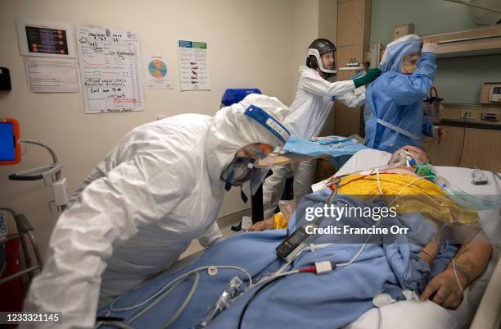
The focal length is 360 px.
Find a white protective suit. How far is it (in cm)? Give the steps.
Position in the image: (307, 127)
Opposite edges: (268, 217), (328, 81)
Span in pixels = sqrt((328 - 268)^2 + (217 - 81)^2) = 149 px
Physical span: about 103.6 cm
Distance from the camera = focal length * physical span / span in pixels = 360 * 103.6 / 149 = 250.3 cm
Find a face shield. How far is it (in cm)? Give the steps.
Position in the image: (255, 154)
Opposite edges: (228, 189), (273, 118)
Span in pixels = sqrt((273 - 228)^2 + (189 - 118)^2) = 84 px
Physical span: about 27.4 cm
Distance from the camera = focal length * physical span / span in pixels = 360 * 27.4 / 84 = 117.4 cm
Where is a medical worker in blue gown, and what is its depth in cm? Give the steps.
Position in the image: (401, 96)
Opposite edges: (388, 151), (415, 34)
Span in pixels = sqrt((415 - 388)^2 + (151 - 34)^2) = 120 px
Physical span: about 67.8 cm
Distance from the camera = focal length * physical span / span in pixels = 360 * 67.8 / 120 = 203.4 cm
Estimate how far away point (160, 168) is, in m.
0.93
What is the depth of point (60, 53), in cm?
178.6
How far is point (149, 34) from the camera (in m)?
2.06
